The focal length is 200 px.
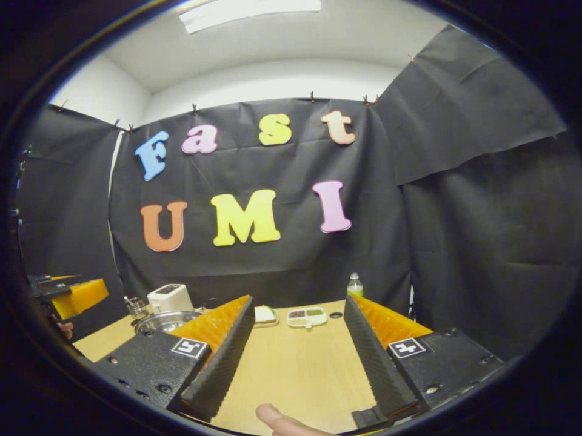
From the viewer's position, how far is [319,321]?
0.651 m

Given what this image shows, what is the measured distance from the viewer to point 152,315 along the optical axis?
420mm

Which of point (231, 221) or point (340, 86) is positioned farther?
point (340, 86)

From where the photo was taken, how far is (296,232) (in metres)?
1.025

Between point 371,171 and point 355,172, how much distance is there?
117 mm

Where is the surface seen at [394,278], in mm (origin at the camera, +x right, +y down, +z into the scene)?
(598, 397, 964)

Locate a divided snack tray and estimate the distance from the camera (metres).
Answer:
(307, 316), 0.705 metres

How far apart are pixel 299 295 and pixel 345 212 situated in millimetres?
567

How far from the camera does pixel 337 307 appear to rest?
765 mm

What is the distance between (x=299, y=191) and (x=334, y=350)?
0.879 meters

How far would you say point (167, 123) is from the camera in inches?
38.56

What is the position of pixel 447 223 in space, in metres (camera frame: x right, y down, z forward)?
(0.711, 0.024, 0.679)

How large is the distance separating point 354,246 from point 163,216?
1088 mm

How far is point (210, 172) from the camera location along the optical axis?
105.6 cm

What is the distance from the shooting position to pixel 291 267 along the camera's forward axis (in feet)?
3.225

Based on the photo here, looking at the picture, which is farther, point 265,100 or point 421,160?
point 265,100

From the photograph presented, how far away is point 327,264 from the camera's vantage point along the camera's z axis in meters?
1.007

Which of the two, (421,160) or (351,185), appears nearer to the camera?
(421,160)
